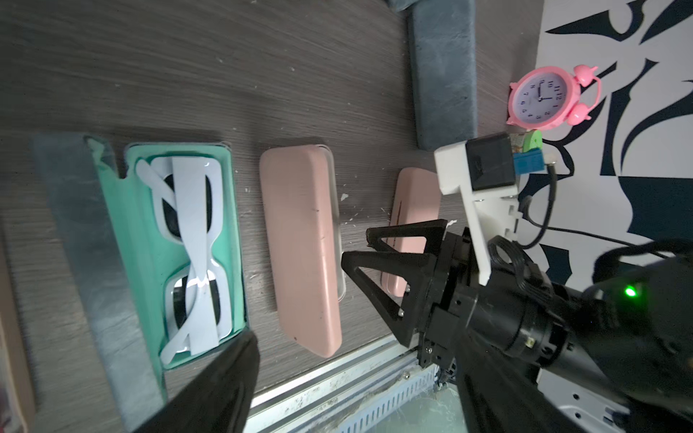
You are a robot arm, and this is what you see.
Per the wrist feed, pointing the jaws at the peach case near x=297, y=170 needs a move up.
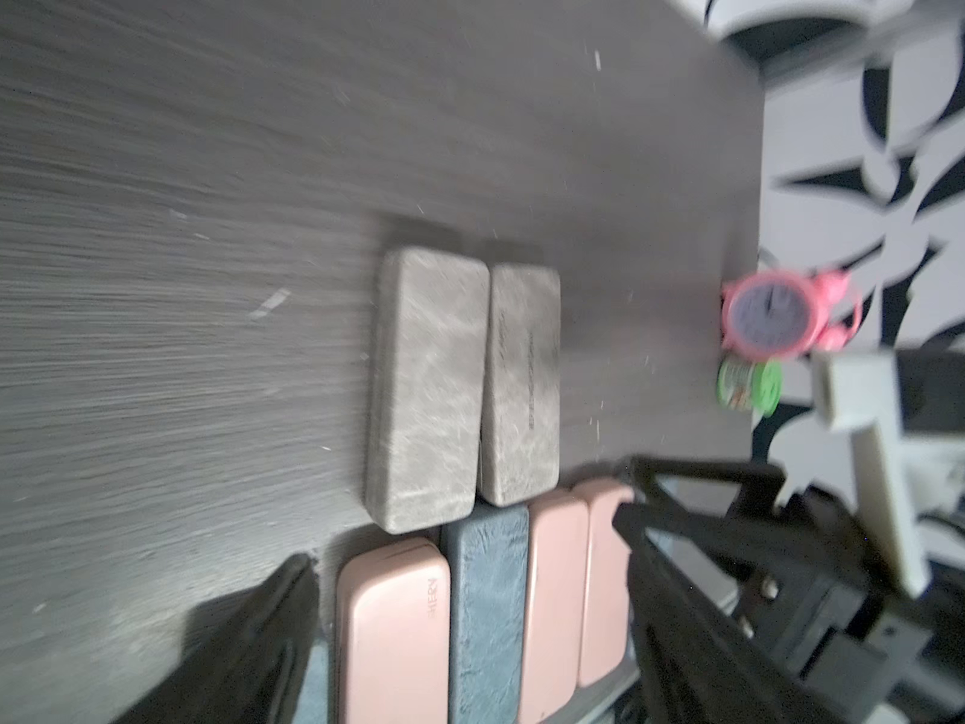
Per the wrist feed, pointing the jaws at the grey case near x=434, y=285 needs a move up.
